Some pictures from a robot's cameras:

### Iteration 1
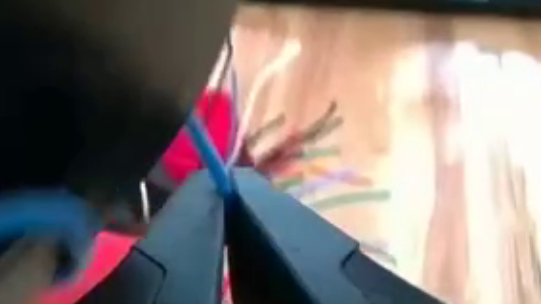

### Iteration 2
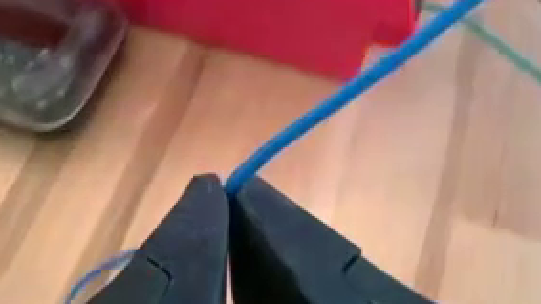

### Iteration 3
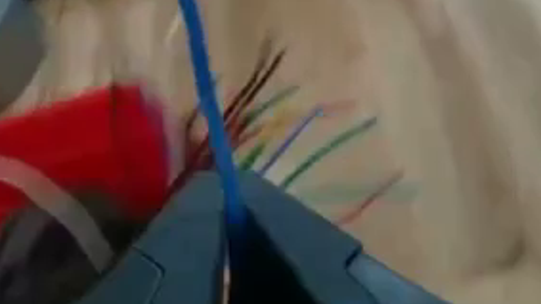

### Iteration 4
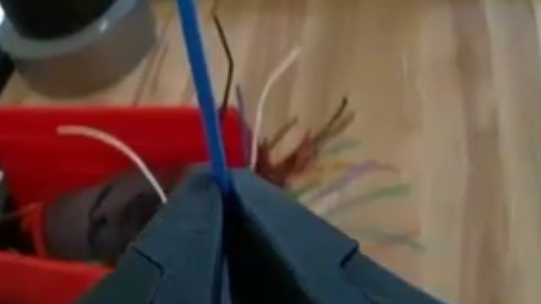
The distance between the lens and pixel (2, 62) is 50.2 centimeters.
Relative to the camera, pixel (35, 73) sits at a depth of 46.9 centimeters.
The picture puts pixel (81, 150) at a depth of 33.8 centimeters.
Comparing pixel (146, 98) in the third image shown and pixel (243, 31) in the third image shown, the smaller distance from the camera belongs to pixel (146, 98) in the third image shown.
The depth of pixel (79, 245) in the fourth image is 31.2 centimeters.
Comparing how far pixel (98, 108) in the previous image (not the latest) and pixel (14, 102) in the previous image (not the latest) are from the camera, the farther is pixel (14, 102) in the previous image (not the latest).
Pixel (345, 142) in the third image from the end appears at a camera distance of 27.2 centimeters.
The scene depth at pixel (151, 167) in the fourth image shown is 32.7 centimeters.
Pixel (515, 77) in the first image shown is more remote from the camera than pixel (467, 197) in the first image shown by 6.8 centimeters.
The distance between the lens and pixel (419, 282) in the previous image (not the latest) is 26.3 centimeters.
